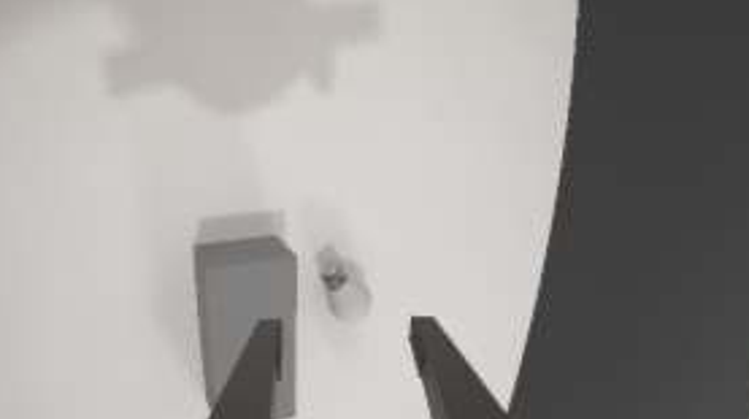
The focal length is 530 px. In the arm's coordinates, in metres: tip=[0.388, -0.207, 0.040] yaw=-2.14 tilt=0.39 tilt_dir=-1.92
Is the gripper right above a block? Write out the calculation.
Block: pixel (239, 301)
Spot straight below the gripper: (237, 209)
Gap right in the picture: about -0.010 m
Gap up in the picture: about -0.035 m
Picture right, in the arm's axes = (cos(yaw), sin(yaw)) = (cos(-2.14), sin(-2.14)) = (-0.539, -0.842)
Picture up, in the arm's axes = (-sin(yaw), cos(yaw)) = (0.842, -0.539)
Move = gap right * picture right + gap up * picture up = -0.010 * (-0.539, -0.842) + (-0.035) * (0.842, -0.539) = (-0.024, 0.027) m
Goal = tip + move = (0.388, -0.207) + (-0.024, 0.027) = (0.364, -0.180) m
Length of the move = sqrt((-0.024)^2 + 0.027^2) = 0.036 m
Lined up (within 0.02 m)? 0.036 >= 0.02, so no
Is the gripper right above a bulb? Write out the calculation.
Bulb: pixel (344, 293)
Spot straight below the gripper: (237, 209)
Gap right in the picture: about 0.050 m
Gap up in the picture: about -0.049 m
Picture right, in the arm's axes = (cos(yaw), sin(yaw)) = (cos(-2.14), sin(-2.14)) = (-0.539, -0.842)
Picture up, in the arm's axes = (-sin(yaw), cos(yaw)) = (0.842, -0.539)
Move = gap right * picture right + gap up * picture up = 0.050 * (-0.539, -0.842) + (-0.049) * (0.842, -0.539) = (-0.068, -0.016) m
Goal = tip + move = (0.388, -0.207) + (-0.068, -0.016) = (0.320, -0.223) m
Length of the move = sqrt((-0.068)^2 + (-0.016)^2) = 0.070 m
Lined up (within 0.02 m)? 0.070 >= 0.02, so no
